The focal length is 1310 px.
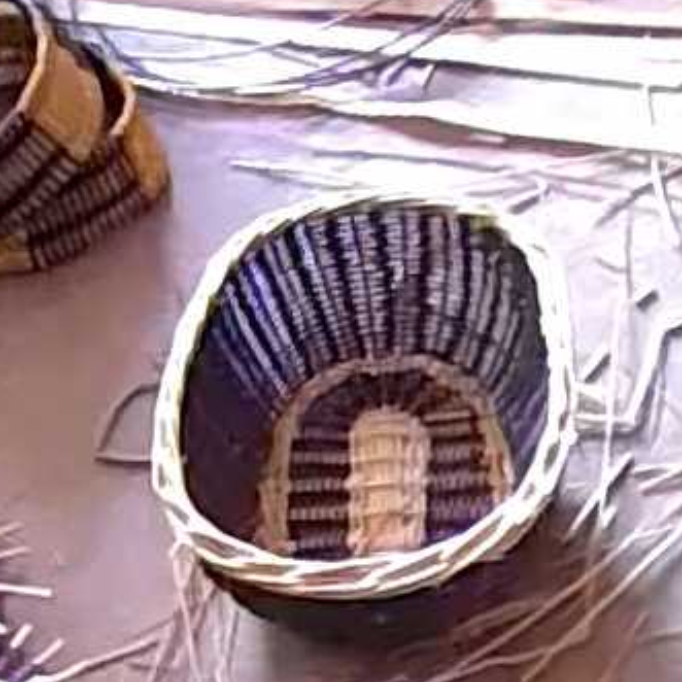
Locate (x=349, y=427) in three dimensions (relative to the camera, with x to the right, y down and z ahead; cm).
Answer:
(0.8, 7.7, 117.7)

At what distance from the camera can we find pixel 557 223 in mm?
1393

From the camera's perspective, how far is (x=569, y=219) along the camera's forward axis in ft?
4.566

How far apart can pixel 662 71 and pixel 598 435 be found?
605 mm

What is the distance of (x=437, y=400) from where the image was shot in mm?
1210

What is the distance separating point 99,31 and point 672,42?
0.744 meters

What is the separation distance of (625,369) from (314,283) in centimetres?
30.5

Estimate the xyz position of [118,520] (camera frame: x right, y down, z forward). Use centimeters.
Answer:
(-19.3, 15.5, 115.7)

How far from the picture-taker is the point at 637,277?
1.315 meters

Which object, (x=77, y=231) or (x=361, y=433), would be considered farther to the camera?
(x=77, y=231)

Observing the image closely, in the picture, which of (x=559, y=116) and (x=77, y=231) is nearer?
(x=77, y=231)

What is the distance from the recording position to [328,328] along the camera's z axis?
1240 millimetres

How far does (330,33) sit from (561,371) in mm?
822

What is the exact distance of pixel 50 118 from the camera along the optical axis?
1.368 metres

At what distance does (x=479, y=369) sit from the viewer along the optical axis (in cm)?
121.8

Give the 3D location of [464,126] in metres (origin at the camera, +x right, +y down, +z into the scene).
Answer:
(0.144, -0.250, 1.515)

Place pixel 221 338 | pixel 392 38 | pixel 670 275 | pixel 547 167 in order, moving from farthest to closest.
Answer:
1. pixel 392 38
2. pixel 547 167
3. pixel 670 275
4. pixel 221 338

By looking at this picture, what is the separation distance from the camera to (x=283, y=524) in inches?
44.52

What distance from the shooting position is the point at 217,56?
66.15 inches

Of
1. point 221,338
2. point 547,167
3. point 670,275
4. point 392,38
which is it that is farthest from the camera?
point 392,38

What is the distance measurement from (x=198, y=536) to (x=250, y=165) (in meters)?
0.684

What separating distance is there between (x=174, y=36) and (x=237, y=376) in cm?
74.9

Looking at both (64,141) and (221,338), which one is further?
(64,141)
